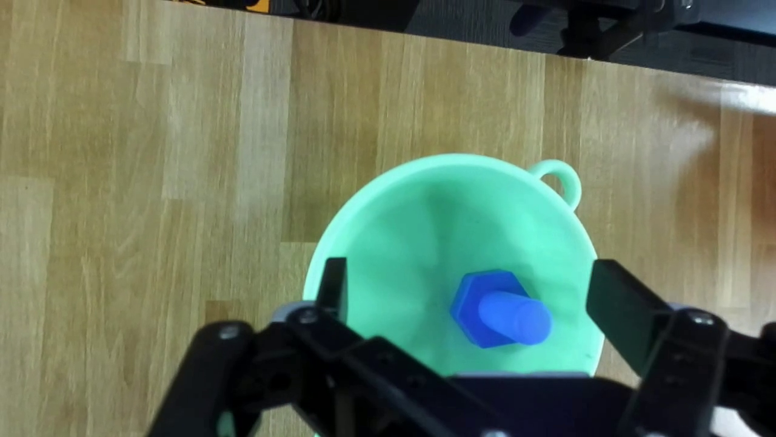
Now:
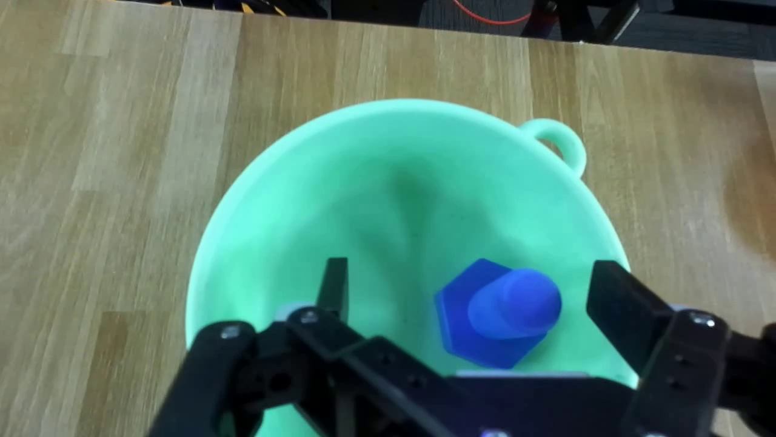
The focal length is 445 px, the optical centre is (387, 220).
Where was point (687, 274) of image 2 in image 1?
[639, 263]
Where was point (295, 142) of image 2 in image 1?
[377, 194]
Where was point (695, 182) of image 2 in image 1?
[657, 190]
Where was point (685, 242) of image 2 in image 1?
[641, 239]
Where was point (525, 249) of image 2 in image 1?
[531, 257]
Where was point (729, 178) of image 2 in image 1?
[682, 187]
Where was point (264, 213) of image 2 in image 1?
[345, 239]
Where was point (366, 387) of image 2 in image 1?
on the gripper
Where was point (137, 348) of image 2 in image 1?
hidden
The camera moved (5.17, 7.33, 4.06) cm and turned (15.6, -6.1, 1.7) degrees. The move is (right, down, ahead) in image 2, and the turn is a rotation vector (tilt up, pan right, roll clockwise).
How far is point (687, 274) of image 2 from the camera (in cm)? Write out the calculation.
Match in image 1: (639, 263)
Lens distortion: small
Corrected for the turn = (639, 263) rotated by (-15.6, 6.1, -1.7) degrees = (730, 391)
Shift in y = 391 - 274 = 117 px
Pixels from centre = 391 - 220 = 171 px
Depth = (focal length * move down - pixels from centre * move ahead) / shift = (445 * 7.33 - 171 * 4.06) / 117 = (3261.85 - 694.26) / 117 = 2567.59 / 117 = 21.9 cm
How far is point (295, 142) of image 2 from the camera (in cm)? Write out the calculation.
Match in image 1: (377, 194)
Lens distortion: small
Corrected for the turn = (377, 194) rotated by (-15.6, 6.1, -1.7) degrees = (426, 316)
Shift in y = 316 - 142 = 174 px
Pixels from centre = 316 - 220 = 96 px
Depth = (focal length * move down - pixels from centre * move ahead) / shift = (445 * 7.33 - 96 * 4.06) / 174 = (3261.85 - 389.76) / 174 = 2872.09 / 174 = 16.5 cm
